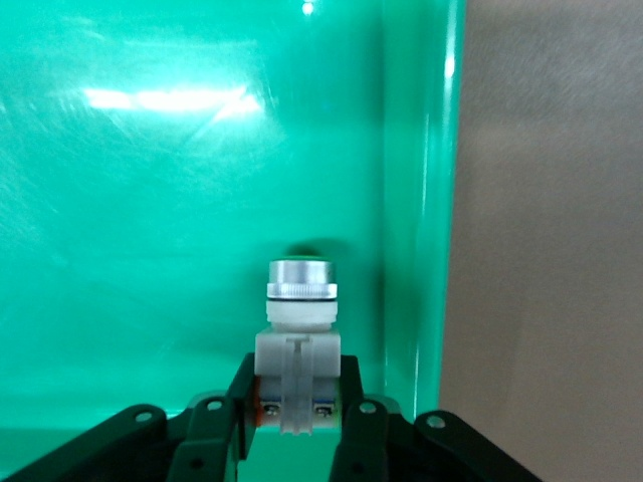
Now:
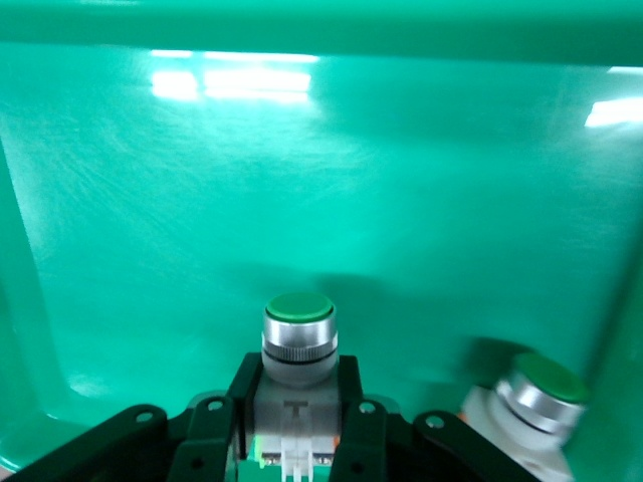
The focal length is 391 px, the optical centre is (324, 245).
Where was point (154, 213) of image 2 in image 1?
out of view
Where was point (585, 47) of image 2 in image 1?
out of view
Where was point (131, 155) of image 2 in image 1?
out of view
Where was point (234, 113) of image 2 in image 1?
out of view
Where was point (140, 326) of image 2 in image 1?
out of view
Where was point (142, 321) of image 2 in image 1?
out of view
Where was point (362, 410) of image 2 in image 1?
on the gripper
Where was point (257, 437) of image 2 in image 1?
moved
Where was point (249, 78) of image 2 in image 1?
out of view
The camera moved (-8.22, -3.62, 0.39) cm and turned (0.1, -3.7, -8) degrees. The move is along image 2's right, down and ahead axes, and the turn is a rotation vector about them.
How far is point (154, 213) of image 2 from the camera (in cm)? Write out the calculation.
Match in image 1: out of view, so can't triangulate
Depth ≈ 17.5 cm
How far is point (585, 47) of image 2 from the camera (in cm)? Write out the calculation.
Match in image 1: out of view, so can't triangulate
Depth ≈ 11.9 cm
